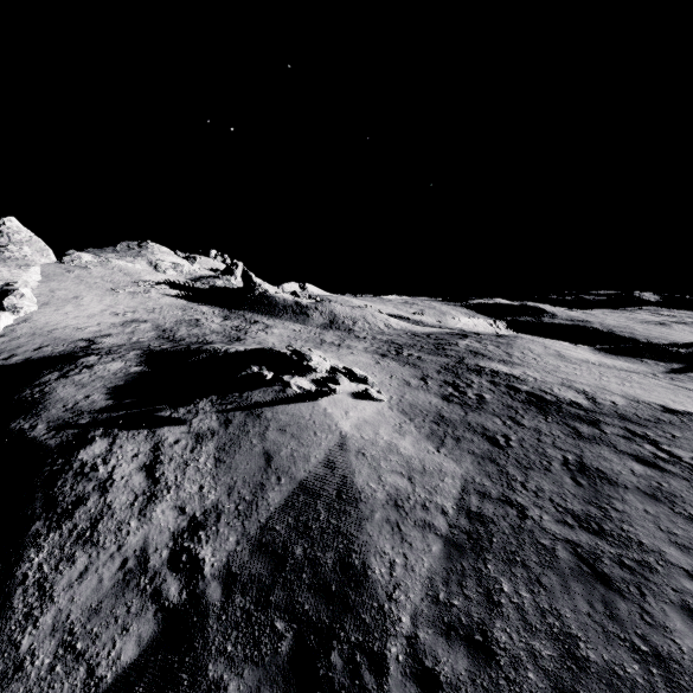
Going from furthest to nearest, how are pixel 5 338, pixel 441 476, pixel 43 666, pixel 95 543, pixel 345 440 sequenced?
pixel 5 338 → pixel 345 440 → pixel 441 476 → pixel 95 543 → pixel 43 666

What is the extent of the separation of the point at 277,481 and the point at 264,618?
381 centimetres

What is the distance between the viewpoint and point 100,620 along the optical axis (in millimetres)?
6708

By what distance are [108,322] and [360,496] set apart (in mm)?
30017

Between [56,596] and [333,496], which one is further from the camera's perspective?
[333,496]

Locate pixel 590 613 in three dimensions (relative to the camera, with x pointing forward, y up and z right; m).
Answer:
(6.88, -4.71, 4.30)

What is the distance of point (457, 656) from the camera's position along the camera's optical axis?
625 cm

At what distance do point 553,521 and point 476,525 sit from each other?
6.04 feet

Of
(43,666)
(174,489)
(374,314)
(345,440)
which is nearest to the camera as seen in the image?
(43,666)

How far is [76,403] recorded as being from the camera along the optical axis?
13338mm

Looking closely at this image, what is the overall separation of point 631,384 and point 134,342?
31.7m

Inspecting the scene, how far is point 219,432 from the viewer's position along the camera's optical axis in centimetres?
1242

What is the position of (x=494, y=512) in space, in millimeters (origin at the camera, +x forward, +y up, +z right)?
(9589, -4133, 3673)

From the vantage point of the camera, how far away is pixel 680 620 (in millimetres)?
6734

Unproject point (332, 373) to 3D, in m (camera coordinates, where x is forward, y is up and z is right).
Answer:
(18.66, -1.36, -0.72)

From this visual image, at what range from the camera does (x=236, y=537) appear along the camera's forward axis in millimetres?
8742

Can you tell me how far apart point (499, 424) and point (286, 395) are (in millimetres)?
8290

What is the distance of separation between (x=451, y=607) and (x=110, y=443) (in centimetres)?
970

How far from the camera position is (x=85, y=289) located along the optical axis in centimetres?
4007

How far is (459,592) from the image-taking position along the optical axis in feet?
24.3

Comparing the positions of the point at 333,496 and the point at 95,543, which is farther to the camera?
the point at 333,496

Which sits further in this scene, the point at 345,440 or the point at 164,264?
the point at 164,264

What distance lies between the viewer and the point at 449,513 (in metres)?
9.61
